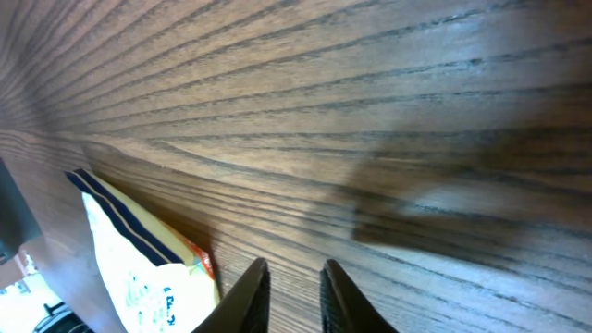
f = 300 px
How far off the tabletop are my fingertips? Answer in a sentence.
The drop is 22 millimeters.
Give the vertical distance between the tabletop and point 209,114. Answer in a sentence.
Its height is 0 millimeters.
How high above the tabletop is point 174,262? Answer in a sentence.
Its height is 20 millimeters.
